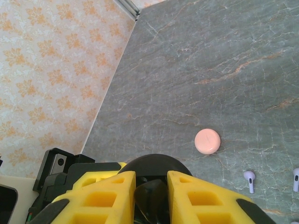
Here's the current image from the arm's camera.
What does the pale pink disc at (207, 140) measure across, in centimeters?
The pale pink disc at (207, 140): about 4.9 centimeters.
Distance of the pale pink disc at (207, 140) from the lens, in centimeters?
Maybe 34.2 centimeters.
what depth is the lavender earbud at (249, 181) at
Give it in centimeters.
28.3 centimeters from the camera.
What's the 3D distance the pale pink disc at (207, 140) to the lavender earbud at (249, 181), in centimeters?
Roughly 9.4 centimeters.
